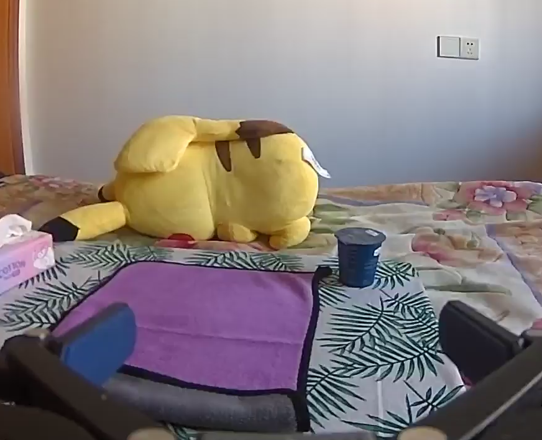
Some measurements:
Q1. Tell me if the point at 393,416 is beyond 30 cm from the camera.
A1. Yep.

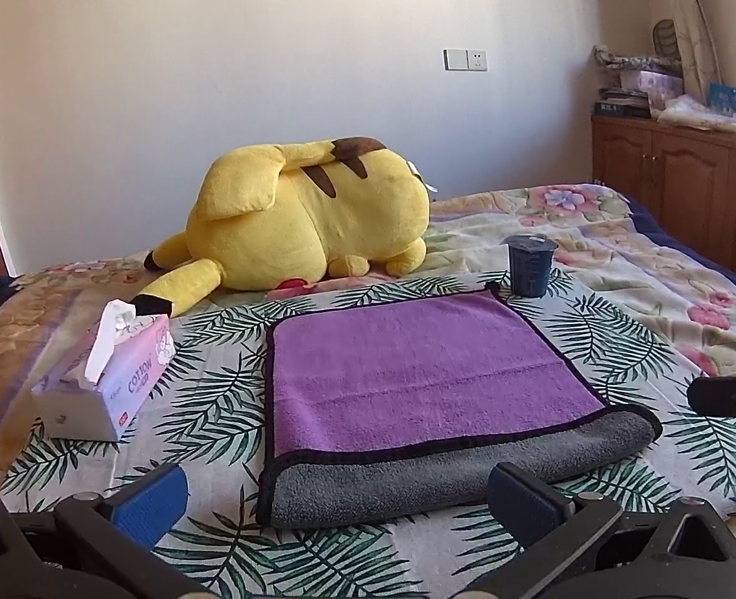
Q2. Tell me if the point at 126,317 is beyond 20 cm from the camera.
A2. Yep.

